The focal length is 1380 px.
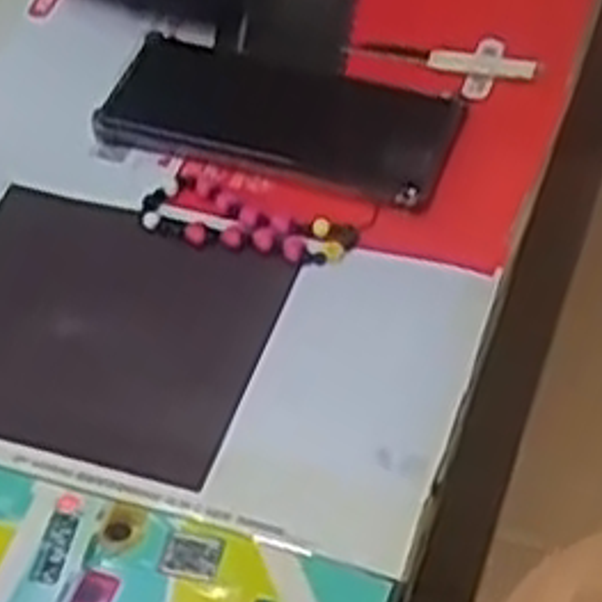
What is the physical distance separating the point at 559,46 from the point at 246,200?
0.603ft

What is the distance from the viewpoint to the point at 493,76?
0.69 meters

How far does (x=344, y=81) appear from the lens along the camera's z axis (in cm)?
69.2

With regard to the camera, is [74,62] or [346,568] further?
[74,62]

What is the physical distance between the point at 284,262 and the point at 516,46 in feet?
0.61

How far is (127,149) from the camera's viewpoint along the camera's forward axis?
2.170 feet

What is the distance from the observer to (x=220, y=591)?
19.78 inches

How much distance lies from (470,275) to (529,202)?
0.05m

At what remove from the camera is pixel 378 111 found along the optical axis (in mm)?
693

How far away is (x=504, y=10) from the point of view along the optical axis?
716 mm

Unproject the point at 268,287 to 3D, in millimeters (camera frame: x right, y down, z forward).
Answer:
(-14, -6, 603)

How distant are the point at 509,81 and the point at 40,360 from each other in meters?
0.27

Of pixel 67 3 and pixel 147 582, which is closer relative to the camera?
pixel 147 582

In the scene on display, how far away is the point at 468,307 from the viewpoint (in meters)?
0.61

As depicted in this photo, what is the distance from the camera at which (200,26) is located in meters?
0.72

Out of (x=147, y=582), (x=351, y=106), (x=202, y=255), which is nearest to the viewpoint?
(x=147, y=582)

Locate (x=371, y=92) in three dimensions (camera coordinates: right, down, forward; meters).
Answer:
(0.034, -0.102, 0.691)

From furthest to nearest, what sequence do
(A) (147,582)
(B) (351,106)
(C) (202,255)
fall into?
(B) (351,106) > (C) (202,255) > (A) (147,582)

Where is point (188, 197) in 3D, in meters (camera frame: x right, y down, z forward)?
(-0.052, -0.047, 0.636)

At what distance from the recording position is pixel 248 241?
2.037ft

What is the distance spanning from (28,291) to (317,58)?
191 mm

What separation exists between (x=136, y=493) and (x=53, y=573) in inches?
1.76
